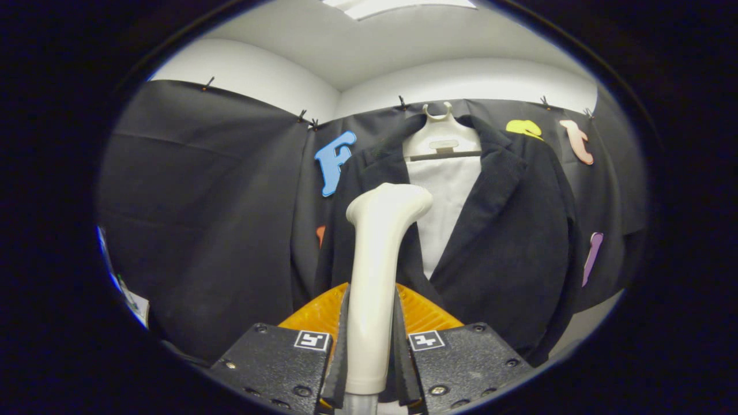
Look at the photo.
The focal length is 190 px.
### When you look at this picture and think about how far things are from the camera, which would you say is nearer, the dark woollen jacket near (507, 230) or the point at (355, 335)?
Pretty sure it's the point at (355, 335).

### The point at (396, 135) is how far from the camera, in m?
It's roughly 0.292 metres from the lens.

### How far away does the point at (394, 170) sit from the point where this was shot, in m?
Somewhere near 0.263 metres.

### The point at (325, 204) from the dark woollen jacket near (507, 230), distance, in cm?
My estimate is 77.1 centimetres.

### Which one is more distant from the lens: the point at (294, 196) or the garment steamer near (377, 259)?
Looks like the point at (294, 196).

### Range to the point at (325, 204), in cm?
84.5 centimetres from the camera.

